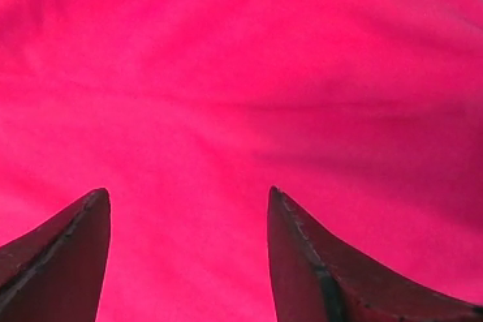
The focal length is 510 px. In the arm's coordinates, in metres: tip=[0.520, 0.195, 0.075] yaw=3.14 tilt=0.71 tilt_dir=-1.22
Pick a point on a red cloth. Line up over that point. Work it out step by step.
Red cloth: pixel (253, 26)
Going straight down, the gripper lands at: (237, 152)
Offset right in the picture ≈ 0.007 m
Offset up in the picture ≈ 0.050 m
Picture right, in the arm's axes = (cos(yaw), sin(yaw)) = (cos(3.14), sin(3.14)) = (-1.000, 0.002)
Picture up, in the arm's axes = (-sin(yaw), cos(yaw)) = (-0.002, -1.000)
Move = offset right · picture right + offset up · picture up = 0.007 · (-1.000, 0.002) + 0.050 · (-0.002, -1.000) = (-0.007, -0.050) m
Goal = tip + move = (0.520, 0.195) + (-0.007, -0.050) = (0.513, 0.145) m
Distance to move = √((-0.007)² + (-0.050)²) = 0.050 m
Lined up already (within 0.02 m)? 0.050 ≥ 0.02, so no
